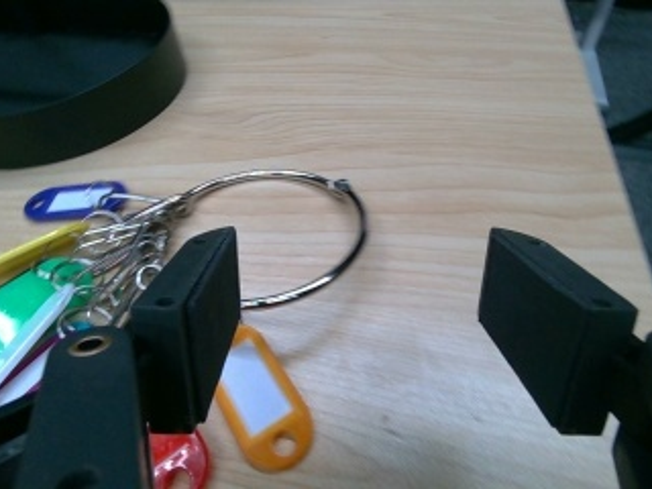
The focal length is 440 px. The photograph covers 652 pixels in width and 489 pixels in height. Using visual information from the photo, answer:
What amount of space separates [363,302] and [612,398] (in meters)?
0.09

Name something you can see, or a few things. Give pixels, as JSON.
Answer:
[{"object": "ring", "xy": [302, 245]}]

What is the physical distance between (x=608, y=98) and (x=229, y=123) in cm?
141.0

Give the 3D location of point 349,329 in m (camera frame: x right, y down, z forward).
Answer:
(0.008, 0.029, 0.150)

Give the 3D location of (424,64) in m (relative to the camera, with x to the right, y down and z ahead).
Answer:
(0.059, -0.107, 0.263)

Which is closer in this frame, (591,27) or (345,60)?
(345,60)

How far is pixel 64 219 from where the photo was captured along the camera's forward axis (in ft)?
0.63

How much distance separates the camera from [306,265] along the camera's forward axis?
0.17 m

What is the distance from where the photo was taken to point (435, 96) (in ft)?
0.79

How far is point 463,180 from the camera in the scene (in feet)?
0.64

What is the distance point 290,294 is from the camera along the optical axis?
0.448 ft

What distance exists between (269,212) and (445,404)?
0.337ft

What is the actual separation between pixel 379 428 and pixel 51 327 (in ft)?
0.36

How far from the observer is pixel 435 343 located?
144 millimetres

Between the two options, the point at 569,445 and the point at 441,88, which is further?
the point at 441,88

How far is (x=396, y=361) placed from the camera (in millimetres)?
141

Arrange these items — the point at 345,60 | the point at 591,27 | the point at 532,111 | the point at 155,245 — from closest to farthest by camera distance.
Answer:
the point at 155,245
the point at 532,111
the point at 345,60
the point at 591,27

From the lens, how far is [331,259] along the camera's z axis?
170mm
